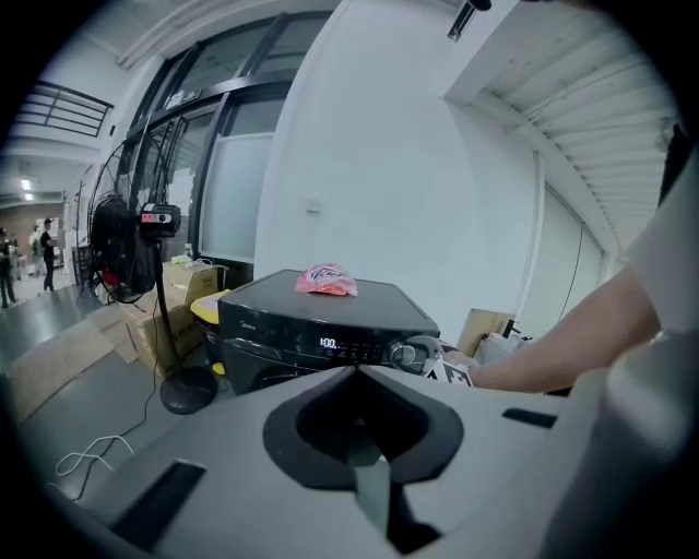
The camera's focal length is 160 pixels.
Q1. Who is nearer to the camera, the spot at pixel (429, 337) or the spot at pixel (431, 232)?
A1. The spot at pixel (429, 337)

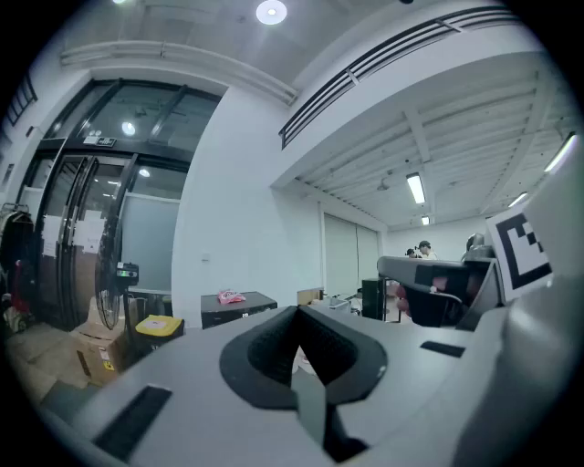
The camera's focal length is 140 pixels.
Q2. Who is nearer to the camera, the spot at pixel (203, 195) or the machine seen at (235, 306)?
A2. The machine seen at (235, 306)

